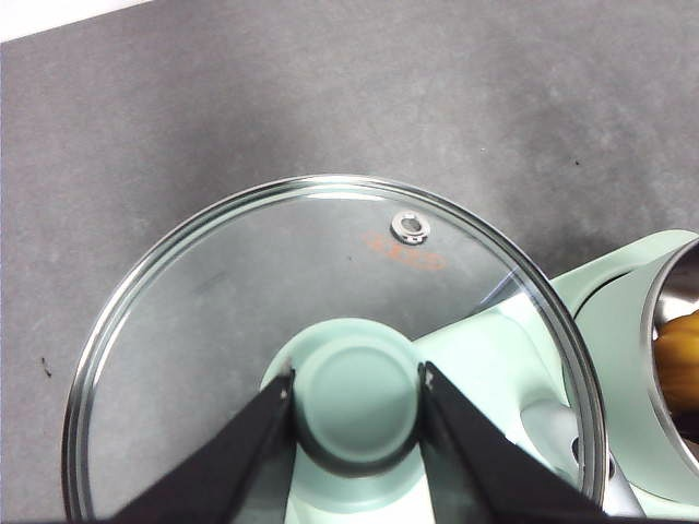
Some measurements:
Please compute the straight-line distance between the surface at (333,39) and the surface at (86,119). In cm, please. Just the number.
22.4
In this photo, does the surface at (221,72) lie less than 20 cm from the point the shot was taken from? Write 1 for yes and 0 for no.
0
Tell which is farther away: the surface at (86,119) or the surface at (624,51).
surface at (624,51)
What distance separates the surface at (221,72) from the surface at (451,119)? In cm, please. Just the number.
20.7
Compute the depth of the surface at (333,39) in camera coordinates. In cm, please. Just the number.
45.7
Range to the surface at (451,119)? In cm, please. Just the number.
44.4
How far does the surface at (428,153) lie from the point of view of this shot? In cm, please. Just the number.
43.2
